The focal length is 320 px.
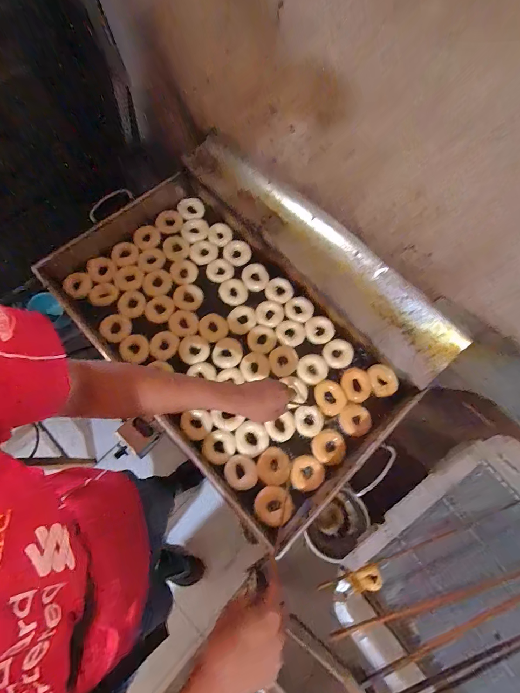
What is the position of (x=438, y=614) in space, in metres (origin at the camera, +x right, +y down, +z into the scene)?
(0.368, 0.555, 0.647)

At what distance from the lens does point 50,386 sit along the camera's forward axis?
1.229 feet

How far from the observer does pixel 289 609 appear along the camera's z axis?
0.857m

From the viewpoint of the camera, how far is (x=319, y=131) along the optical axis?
1.954ft

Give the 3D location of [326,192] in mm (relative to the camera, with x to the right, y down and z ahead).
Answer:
(140, -327, 668)

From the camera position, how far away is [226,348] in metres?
0.781

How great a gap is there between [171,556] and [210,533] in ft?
0.539

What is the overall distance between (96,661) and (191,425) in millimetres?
403

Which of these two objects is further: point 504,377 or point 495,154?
point 504,377

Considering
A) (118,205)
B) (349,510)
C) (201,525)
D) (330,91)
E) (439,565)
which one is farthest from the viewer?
(201,525)

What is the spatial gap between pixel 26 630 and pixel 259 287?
720mm

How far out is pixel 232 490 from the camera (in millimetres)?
679

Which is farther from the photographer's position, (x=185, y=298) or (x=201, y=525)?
(x=201, y=525)

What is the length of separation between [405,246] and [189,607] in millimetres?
1367

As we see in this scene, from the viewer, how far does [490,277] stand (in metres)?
0.540

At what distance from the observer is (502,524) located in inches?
26.33

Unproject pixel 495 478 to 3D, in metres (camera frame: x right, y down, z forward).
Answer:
(0.522, 0.293, 0.693)

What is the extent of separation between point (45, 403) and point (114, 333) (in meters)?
0.437

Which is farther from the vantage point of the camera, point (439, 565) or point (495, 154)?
point (439, 565)

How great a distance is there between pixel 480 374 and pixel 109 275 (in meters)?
0.950

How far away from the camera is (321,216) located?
73.5 centimetres

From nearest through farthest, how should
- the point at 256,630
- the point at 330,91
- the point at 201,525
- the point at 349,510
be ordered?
the point at 256,630 < the point at 330,91 < the point at 349,510 < the point at 201,525

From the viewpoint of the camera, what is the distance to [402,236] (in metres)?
0.604
